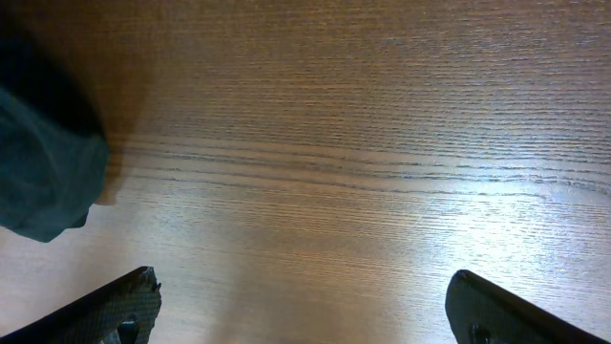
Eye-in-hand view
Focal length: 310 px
1. How far are the fingers' ends from the black garment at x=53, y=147 (inches)? Round it.
Roughly 8in.
